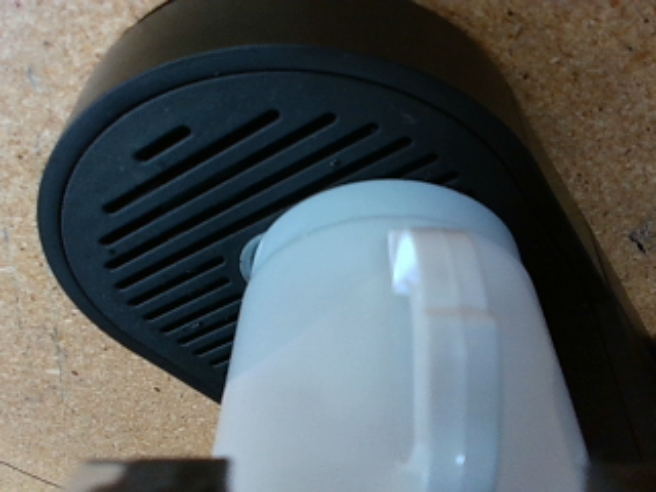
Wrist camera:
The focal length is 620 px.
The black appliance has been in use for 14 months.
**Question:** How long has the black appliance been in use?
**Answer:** 14 months

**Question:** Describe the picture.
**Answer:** A pale, whitish mug with a handle is seen close up over the slotted black base of what looks like a coffee machine, on a speckled tan surface.

**Question:** Would you say the cup located at (388,349) lies more than 7 cm from where the camera is?
**Answer:** yes

**Question:** The cup located at (388,349) is how far from the spot at pixel (495,126)? Report lengths in cm. Roughly is fine. Tell me briefly.
**Answer:** Best guess: 5 cm.

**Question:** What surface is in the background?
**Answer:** It is a speckled tan surface that looks like particle board or cork.

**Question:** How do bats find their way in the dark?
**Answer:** Many bats use echolocation, making calls and listening for the echoes.

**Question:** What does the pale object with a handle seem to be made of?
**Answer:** It seems to be made of smooth plastic.

